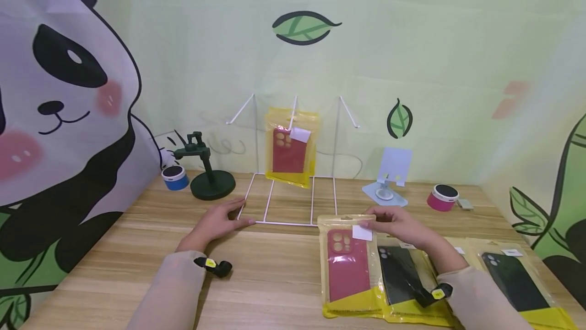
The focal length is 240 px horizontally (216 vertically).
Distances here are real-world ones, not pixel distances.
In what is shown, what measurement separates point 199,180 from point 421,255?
607 millimetres

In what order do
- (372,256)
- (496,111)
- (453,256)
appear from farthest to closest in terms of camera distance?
(496,111)
(372,256)
(453,256)

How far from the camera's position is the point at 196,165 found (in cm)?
77.9

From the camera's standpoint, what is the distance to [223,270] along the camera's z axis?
1.548 feet

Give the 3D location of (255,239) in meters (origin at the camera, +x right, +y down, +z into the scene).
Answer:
(-0.096, 0.191, 0.547)

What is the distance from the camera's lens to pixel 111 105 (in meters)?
0.520

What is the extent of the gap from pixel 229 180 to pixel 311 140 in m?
0.321

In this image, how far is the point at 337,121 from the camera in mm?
647

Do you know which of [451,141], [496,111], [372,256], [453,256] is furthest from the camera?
[451,141]

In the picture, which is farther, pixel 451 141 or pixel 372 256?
pixel 451 141

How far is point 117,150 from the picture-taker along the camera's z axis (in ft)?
1.847

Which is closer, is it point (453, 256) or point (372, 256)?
point (453, 256)

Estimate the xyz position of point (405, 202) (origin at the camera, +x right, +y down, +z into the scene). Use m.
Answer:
(0.305, 0.117, 0.668)

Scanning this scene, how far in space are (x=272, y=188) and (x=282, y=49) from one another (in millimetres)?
410

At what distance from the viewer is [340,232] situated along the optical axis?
479 mm

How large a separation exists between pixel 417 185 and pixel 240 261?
56.9 centimetres

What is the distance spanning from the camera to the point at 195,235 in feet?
1.663

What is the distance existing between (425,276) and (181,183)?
66.1cm

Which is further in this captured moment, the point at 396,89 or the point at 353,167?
the point at 353,167

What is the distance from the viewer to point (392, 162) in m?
0.623

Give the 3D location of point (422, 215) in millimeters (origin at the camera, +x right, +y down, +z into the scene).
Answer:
(331, 147, 625)

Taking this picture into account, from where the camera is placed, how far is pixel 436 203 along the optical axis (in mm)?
656

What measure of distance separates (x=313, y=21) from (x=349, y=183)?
0.485 metres
